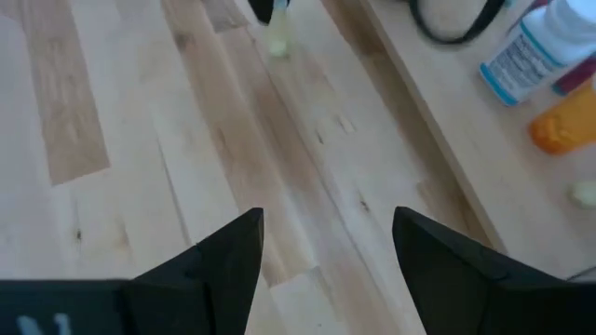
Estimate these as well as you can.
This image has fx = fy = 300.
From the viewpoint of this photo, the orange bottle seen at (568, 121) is 9.1 inches away.
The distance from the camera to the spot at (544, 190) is 9.4 inches.
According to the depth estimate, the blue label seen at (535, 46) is 8.9 inches from the camera.
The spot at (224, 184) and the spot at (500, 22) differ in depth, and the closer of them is the spot at (224, 184).
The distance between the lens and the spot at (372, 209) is 10.5 inches.
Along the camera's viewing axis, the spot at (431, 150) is 11.6 inches out.
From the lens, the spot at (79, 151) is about 10.3 inches away.
